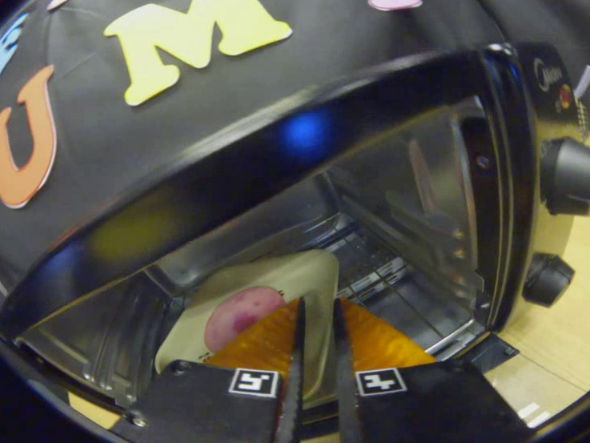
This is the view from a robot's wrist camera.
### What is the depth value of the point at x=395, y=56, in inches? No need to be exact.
16

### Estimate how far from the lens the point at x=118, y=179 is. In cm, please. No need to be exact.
39

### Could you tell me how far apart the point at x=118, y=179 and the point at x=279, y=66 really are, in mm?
387

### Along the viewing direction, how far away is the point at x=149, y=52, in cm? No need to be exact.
33

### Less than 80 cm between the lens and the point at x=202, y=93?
Yes.

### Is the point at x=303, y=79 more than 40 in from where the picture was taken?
No.

